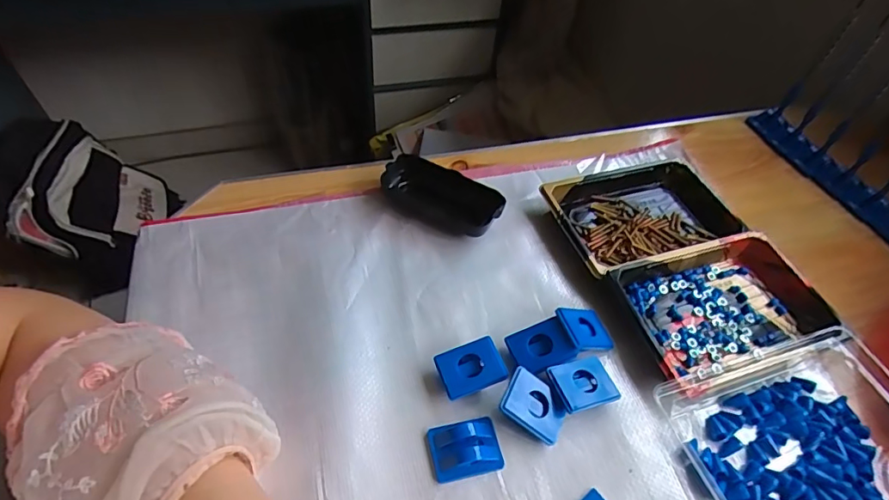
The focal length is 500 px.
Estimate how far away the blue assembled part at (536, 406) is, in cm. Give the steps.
Edge pixels: (507, 387), (562, 425)
True span ≈ 4.5 cm
Span in the image = √((562 - 507)² + (425 - 387)²) = 67 px
Distance from the camera = focal length × true span / span in the image = 500 × 4.5 / 67 = 33.6 cm
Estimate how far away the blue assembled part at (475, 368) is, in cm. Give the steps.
Edge pixels: (441, 379), (501, 356)
True span ≈ 4.6 cm
Span in the image = √((501 - 441)² + (379 - 356)²) = 64 px
Distance from the camera = focal length × true span / span in the image = 500 × 4.6 / 64 = 35.9 cm
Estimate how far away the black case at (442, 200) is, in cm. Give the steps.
Edge pixels: (386, 163), (498, 218)
True span ≈ 11.3 cm
Span in the image = √((498 - 386)² + (218 - 163)²) = 125 px
Distance from the camera = focal length × true span / span in the image = 500 × 11.3 / 125 = 45.2 cm
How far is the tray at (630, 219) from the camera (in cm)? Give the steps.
Edge pixels: (540, 188), (747, 229)
True span ≈ 19.6 cm
Span in the image = √((747 - 540)² + (229 - 188)²) = 211 px
Distance from the camera = focal length × true span / span in the image = 500 × 19.6 / 211 = 46.4 cm
